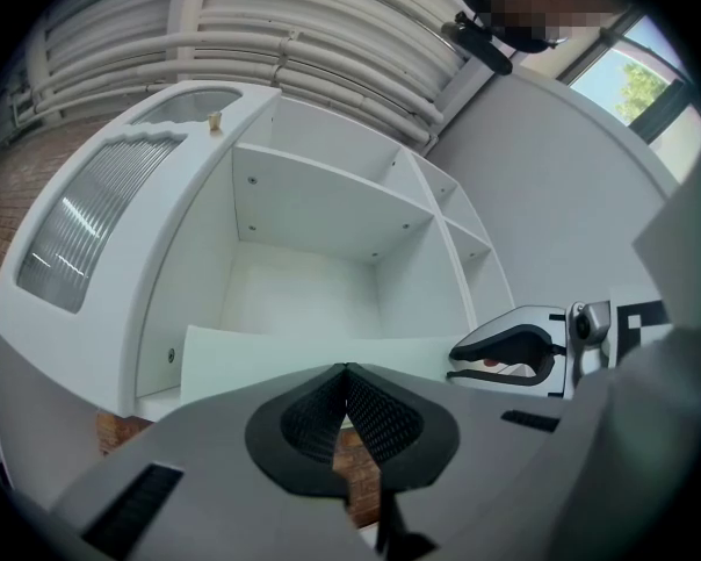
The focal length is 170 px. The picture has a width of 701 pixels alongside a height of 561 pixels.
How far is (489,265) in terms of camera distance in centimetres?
45.8

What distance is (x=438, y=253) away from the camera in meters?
0.321

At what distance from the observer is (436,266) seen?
0.321 meters

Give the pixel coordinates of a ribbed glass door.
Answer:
(92,224)

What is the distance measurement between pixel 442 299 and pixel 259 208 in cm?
38.2

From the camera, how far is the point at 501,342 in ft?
0.412

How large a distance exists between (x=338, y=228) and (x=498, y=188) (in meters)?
0.980

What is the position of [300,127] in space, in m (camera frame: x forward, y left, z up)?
(0.396, 0.141, 0.440)

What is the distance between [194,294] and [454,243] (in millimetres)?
549

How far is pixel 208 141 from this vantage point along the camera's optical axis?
0.145 m

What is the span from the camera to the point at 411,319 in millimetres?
363

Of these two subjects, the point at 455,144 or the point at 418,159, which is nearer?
the point at 418,159

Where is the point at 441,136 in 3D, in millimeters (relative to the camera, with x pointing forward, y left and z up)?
(1059, -719, 1127)

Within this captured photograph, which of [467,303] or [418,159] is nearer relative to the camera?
[467,303]

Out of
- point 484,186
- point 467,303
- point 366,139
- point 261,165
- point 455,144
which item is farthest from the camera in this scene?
point 455,144

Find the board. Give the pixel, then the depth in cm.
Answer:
[277,359], 10.5 cm

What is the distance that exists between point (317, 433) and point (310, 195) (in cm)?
31.5

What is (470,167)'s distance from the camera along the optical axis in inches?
34.16

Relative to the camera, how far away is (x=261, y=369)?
99 millimetres
